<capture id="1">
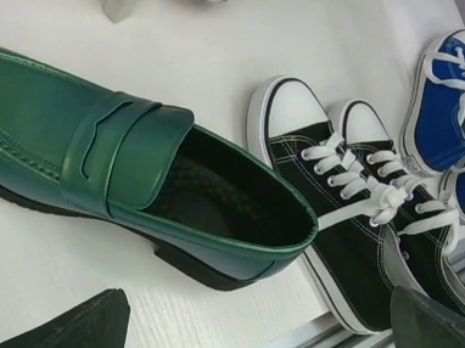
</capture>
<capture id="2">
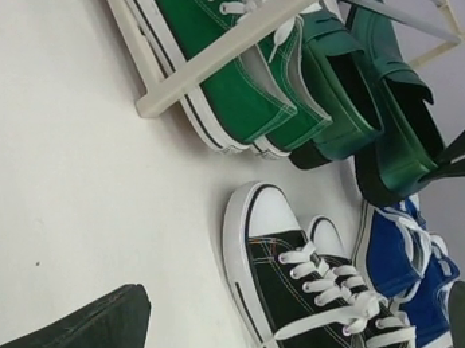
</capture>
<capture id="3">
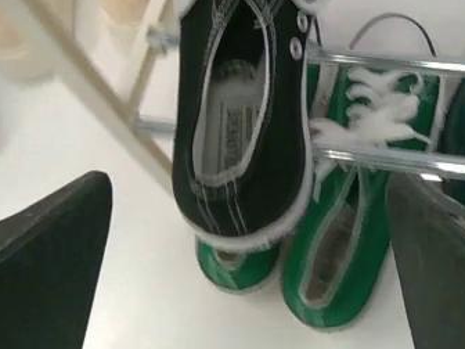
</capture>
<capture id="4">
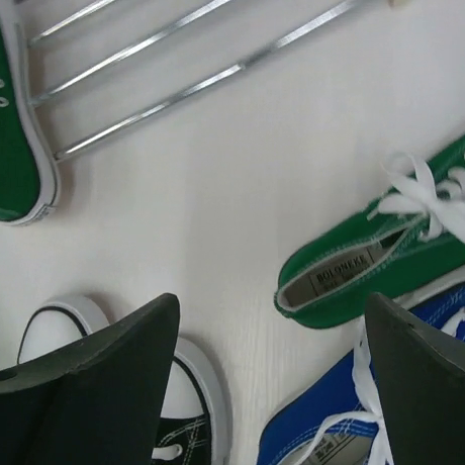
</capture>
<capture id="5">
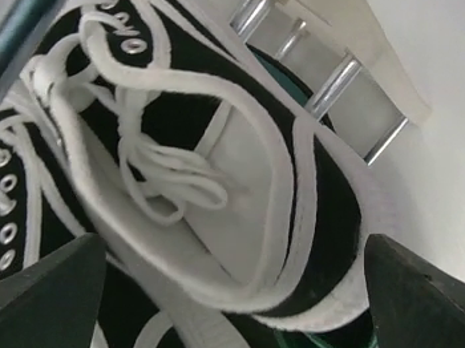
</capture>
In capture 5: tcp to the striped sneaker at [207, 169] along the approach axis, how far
Approx. 0.042 m
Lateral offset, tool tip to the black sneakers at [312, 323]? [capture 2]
Right 0.014 m
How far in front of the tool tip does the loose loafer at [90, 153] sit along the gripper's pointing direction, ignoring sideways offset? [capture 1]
Approx. 0.139 m
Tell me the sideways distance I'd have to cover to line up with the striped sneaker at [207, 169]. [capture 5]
Left 0.010 m
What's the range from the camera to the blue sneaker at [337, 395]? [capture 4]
Approx. 0.260 m
